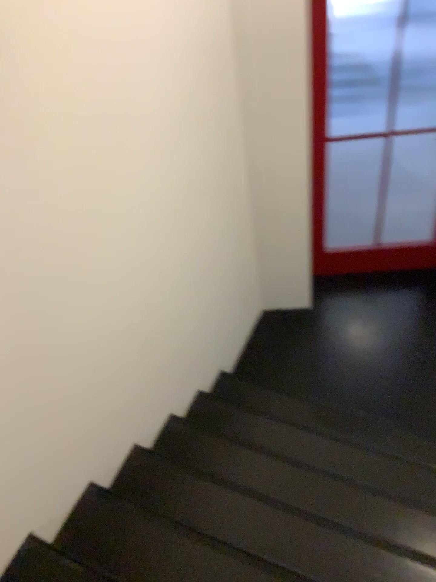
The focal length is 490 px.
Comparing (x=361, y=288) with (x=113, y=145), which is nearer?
(x=113, y=145)

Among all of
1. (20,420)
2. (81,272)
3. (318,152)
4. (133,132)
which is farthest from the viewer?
(318,152)

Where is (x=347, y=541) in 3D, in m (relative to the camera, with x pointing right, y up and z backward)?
(0.48, -0.94, -1.84)

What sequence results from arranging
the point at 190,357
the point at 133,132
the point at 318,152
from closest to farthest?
the point at 133,132 < the point at 190,357 < the point at 318,152

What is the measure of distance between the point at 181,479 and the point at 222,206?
4.59 ft

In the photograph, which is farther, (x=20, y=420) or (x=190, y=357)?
(x=190, y=357)

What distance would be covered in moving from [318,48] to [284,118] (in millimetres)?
447

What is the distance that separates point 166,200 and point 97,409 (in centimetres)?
90

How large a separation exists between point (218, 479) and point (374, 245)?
8.27 ft

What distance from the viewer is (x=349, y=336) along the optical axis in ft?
11.0

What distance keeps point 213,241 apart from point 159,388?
0.83 m

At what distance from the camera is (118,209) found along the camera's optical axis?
1.78 metres

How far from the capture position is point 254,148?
8.97 ft

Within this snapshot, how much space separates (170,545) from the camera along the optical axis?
1738 millimetres

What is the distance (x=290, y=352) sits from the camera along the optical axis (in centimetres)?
332

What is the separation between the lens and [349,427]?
263 cm

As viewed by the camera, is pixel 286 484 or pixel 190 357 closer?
pixel 286 484

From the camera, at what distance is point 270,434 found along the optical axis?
8.18 feet

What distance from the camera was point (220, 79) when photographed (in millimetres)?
2324

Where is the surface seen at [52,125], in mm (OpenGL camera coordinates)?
(-477, 470, -1406)

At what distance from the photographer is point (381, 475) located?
2291 millimetres

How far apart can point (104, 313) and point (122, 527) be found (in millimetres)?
790

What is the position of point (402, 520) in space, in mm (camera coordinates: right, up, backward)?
(755, -952, -2025)
